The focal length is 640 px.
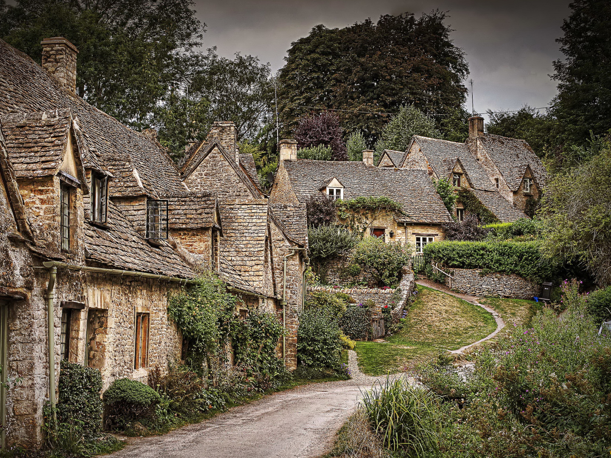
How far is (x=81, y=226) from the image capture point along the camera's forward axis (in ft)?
37.4

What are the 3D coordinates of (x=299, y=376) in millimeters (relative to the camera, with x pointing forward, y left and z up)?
(24642, 248, -5728)

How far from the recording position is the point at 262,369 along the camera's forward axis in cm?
2108

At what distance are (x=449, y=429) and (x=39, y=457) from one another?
22.6ft

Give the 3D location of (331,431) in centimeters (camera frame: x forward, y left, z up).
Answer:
(1321, -53, -420)

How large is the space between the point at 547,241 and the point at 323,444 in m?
26.9

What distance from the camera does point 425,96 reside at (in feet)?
233

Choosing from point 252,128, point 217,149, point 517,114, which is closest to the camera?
point 217,149

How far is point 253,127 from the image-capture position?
212 ft

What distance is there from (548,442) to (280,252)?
16.7 metres

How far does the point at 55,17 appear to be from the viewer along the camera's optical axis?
28328 mm

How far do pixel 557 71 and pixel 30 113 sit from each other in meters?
33.5

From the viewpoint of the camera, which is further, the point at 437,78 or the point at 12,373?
the point at 437,78

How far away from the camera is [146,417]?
12937 mm

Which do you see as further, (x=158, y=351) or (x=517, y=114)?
(x=517, y=114)

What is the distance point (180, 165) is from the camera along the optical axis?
3122cm

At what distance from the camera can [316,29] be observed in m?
70.3

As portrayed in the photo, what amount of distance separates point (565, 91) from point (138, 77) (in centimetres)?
2445

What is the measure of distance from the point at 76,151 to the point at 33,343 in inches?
144

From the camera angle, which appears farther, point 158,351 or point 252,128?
point 252,128

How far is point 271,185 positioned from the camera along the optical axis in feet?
165

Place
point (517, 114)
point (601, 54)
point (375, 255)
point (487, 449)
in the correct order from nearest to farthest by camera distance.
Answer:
1. point (487, 449)
2. point (601, 54)
3. point (375, 255)
4. point (517, 114)

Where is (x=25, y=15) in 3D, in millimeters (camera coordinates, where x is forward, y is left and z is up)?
(30921, 13987, 10695)
